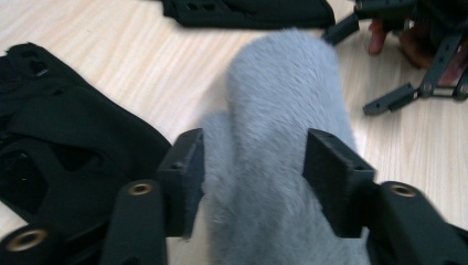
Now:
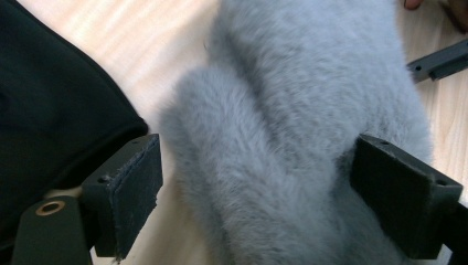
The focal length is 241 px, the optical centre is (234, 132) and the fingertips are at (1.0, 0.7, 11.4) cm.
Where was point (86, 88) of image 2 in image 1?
[148, 144]
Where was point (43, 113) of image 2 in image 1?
[124, 163]
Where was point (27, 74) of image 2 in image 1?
[111, 138]
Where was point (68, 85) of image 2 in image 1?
[137, 143]
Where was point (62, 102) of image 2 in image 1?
[135, 156]
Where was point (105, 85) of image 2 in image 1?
[158, 139]
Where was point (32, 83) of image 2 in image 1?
[115, 144]
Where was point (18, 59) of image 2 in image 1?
[104, 128]
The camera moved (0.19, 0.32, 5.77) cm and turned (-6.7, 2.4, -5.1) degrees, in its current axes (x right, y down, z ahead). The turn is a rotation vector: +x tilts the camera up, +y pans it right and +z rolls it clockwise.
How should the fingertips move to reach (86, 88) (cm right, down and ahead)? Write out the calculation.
Same point in image 1: (148, 144)
Lens distortion: small
Without the rotation = (148, 144) rotated by (6.7, -2.4, 5.1) degrees = (137, 107)
Parallax in x = 137 - 86 = 51 px
Pixels from centre = 137 - 234 = -97 px
Depth = (focal length * move right - pixels from centre * move ahead) / parallax = (241 * 0.19 - (-97) * 5.77) / 51 = (45.79 - (-559.69)) / 51 = 605.48 / 51 = 11.9 cm
Right of the camera = (x - centre x) * depth / focal length = (86 - 234) * 11.9 / 241 = -7.3 cm
Down from the camera = (y - centre y) * depth / focal length = (88 - 132) * 11.9 / 241 = -2.2 cm
Offset = (right, down, depth) - fingertips = (-7.3, -2.2, 11.9) - (1.0, 0.7, 11.4) = (-8.3, -2.9, 0.5) cm
Between the fingers? no
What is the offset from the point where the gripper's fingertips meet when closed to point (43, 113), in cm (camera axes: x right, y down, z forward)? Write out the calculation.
Same point in image 1: (124, 163)
Lens distortion: small
Without the rotation = (124, 163) rotated by (6.7, -2.4, 5.1) degrees = (111, 125)
Parallax in x = 111 - 43 = 68 px
Pixels from centre = 111 - 234 = -123 px
Depth = (focal length * move right - pixels from centre * move ahead) / parallax = (241 * 0.19 - (-123) * 5.77) / 68 = (45.79 - (-709.71)) / 68 = 755.5 / 68 = 11.1 cm
Right of the camera = (x - centre x) * depth / focal length = (43 - 234) * 11.1 / 241 = -8.8 cm
Down from the camera = (y - centre y) * depth / focal length = (113 - 132) * 11.1 / 241 = -0.9 cm
Offset = (right, down, depth) - fingertips = (-8.8, -0.9, 11.1) - (1.0, 0.7, 11.4) = (-9.8, -1.6, -0.3) cm
Between the fingers? no
